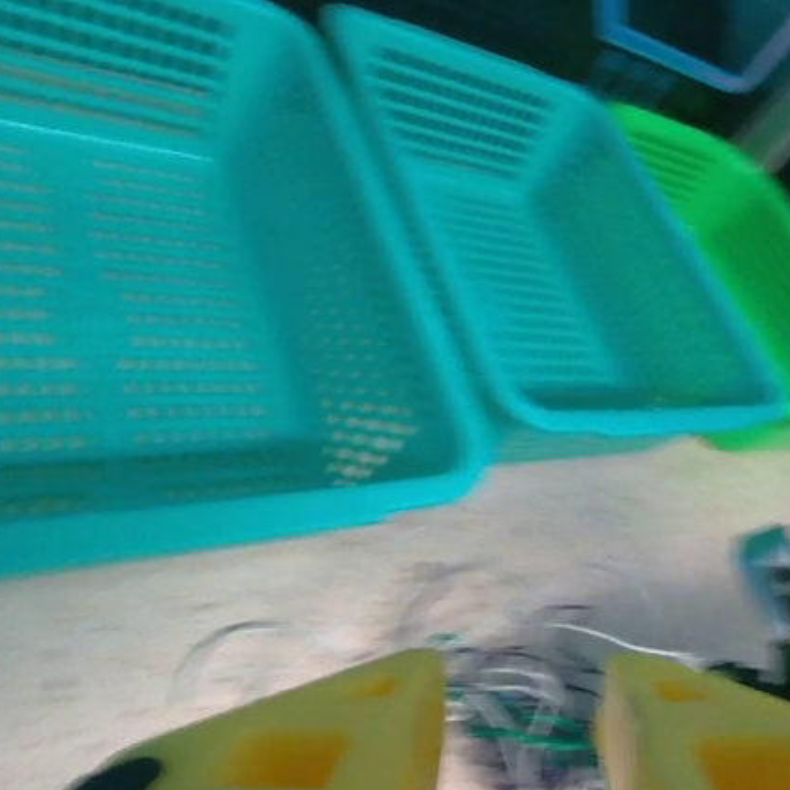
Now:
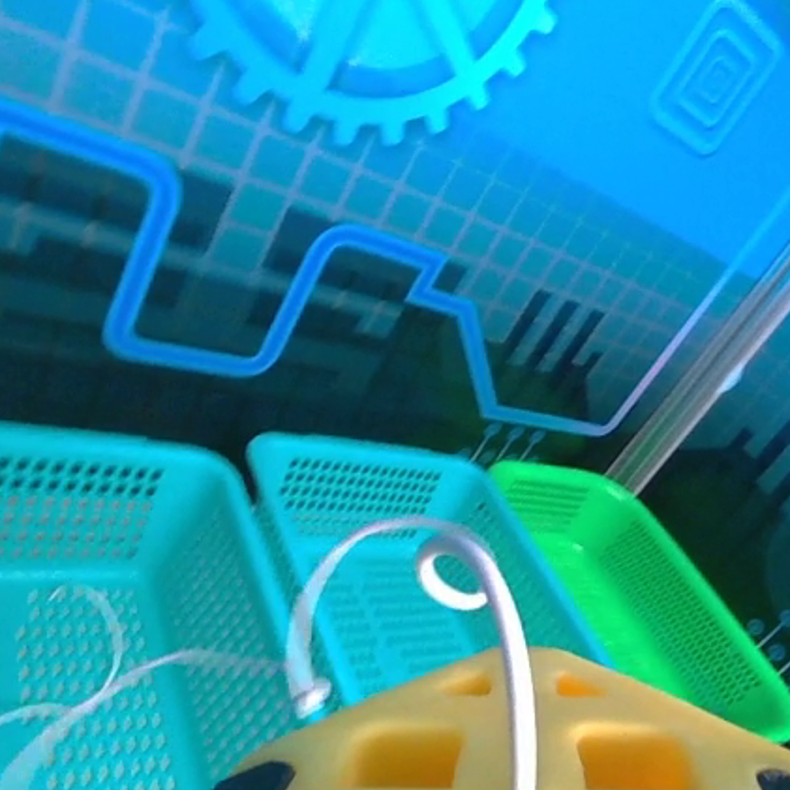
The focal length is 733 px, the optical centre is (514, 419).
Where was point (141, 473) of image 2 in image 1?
[196, 19]
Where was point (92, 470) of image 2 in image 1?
[136, 1]
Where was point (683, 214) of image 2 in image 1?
out of view
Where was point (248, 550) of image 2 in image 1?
[327, 114]
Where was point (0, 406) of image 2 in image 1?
out of view
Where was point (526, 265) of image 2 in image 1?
out of view
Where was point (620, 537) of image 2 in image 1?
[744, 219]
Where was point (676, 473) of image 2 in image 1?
out of view
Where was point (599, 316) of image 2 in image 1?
out of view
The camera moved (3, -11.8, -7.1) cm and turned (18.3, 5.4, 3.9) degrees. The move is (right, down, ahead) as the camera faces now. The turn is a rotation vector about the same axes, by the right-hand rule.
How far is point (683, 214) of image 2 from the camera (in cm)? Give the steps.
Same point in image 1: out of view, so can't triangulate
Estimated depth ≈ 74.3 cm
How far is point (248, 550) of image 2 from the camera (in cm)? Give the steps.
Same point in image 1: (327, 114)
Lens distortion: small
With the camera's turn undone = (327, 114) rotated by (-18.3, -5.4, -3.9) degrees = (256, 374)
Parallax in y = 374 − 550 = -176 px
Pixels from centre = 374 − 419 = -45 px
Depth = (focal length × move down − pixels from centre × move ahead) / parallax = (733 × (-11.8) − (-45) × (-7.1)) / (-176) = (-8649.4 − 319.5) / (-176) = -8968.9 / (-176) = 51.0 cm
